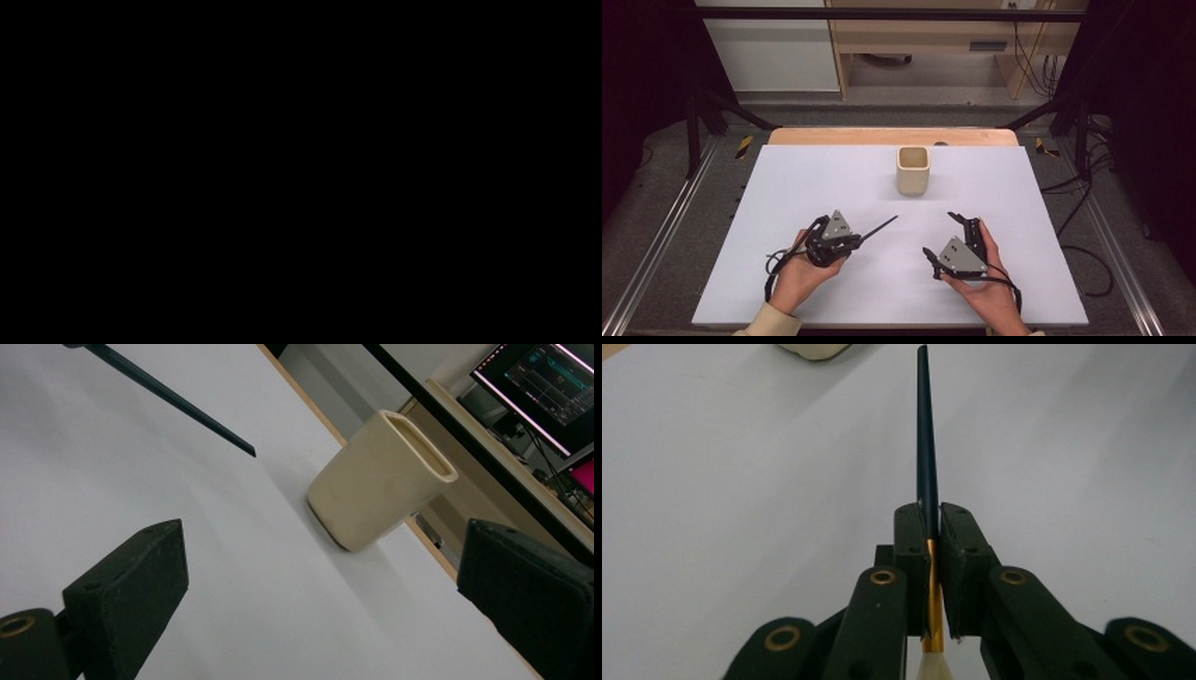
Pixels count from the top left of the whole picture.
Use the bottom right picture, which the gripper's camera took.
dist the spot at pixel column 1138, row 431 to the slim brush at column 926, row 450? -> 170 mm.
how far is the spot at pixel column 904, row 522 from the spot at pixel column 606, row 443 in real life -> 259 mm.
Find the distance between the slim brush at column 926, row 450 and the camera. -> 104 mm.
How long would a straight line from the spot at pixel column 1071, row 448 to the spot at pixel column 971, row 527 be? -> 142 mm.
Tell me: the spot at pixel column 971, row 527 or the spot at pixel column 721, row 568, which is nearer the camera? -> The spot at pixel column 971, row 527.
